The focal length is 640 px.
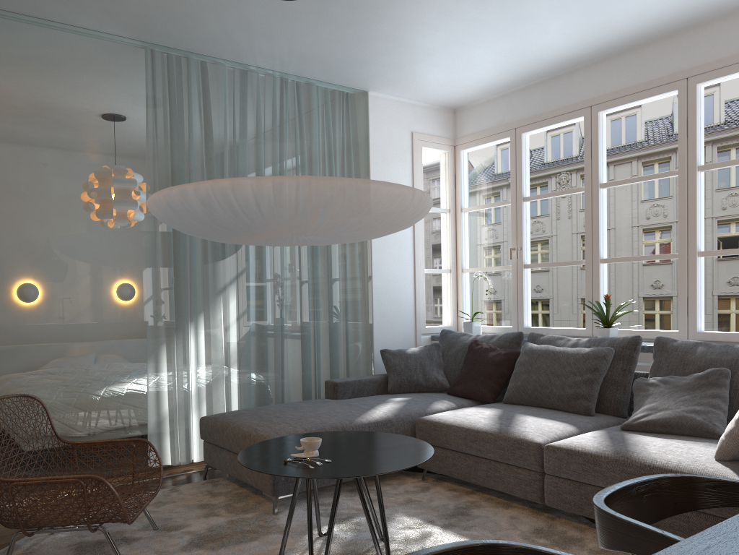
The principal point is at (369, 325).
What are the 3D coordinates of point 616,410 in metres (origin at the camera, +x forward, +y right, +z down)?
(3.67, 1.42, 0.49)

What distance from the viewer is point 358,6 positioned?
3616 millimetres

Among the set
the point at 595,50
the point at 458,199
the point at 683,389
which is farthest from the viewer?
the point at 458,199

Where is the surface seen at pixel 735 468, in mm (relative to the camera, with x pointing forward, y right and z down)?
(2544, 1457, 569)

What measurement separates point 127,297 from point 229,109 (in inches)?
58.0

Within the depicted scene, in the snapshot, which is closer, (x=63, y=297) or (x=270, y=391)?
(x=63, y=297)

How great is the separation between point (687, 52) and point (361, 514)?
344cm

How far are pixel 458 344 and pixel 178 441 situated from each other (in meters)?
2.11

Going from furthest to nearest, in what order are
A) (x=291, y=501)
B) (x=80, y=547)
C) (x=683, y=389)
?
(x=683, y=389), (x=80, y=547), (x=291, y=501)

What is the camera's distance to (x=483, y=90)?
513 cm

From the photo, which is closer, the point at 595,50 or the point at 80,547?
the point at 80,547

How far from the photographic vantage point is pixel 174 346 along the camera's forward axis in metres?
4.19

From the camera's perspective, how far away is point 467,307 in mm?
42426

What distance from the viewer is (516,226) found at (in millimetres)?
5142

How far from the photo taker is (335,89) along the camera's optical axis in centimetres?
490

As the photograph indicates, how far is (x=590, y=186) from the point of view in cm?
458

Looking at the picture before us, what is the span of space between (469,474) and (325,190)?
179 cm

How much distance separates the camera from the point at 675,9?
12.3 feet

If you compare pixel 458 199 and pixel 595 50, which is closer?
pixel 595 50

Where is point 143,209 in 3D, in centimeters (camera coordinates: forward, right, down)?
(405, -144, -73)

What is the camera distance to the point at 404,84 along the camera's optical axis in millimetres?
4938

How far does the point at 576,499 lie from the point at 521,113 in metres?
3.26

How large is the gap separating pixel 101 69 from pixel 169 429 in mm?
2277
